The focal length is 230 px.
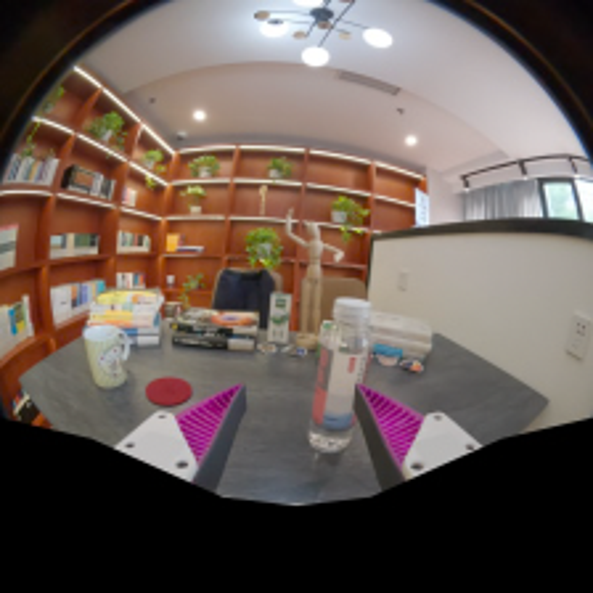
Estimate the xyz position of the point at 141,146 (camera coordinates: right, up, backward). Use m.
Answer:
(-1.712, 1.624, -1.650)

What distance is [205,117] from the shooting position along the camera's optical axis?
67.99 inches

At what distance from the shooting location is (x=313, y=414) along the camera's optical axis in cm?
24.9

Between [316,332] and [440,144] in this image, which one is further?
[440,144]

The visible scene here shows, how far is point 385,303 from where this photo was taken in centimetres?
129.4

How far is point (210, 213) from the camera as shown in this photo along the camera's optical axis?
2.410m

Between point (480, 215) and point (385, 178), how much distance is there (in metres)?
1.461

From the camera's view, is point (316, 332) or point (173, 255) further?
point (173, 255)

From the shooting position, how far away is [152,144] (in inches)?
69.53

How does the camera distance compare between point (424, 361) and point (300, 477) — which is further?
point (424, 361)

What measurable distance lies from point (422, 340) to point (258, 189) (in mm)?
2442

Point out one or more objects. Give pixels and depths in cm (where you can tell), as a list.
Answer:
- red round coaster [170, 393]: 31.8 cm
- clear plastic bottle [337, 374]
- shelves [80, 226]
- white cup [109, 353]: 27.4 cm
- grey table [266, 446]: 24.8 cm

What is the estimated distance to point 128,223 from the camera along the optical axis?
1.811 m

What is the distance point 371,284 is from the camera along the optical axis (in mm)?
1494

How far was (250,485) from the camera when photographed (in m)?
0.177

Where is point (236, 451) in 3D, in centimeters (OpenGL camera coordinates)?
(-7.6, -19.3, -23.1)

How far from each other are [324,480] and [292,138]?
9.532ft

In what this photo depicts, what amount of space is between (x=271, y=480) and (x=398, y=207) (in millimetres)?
3032
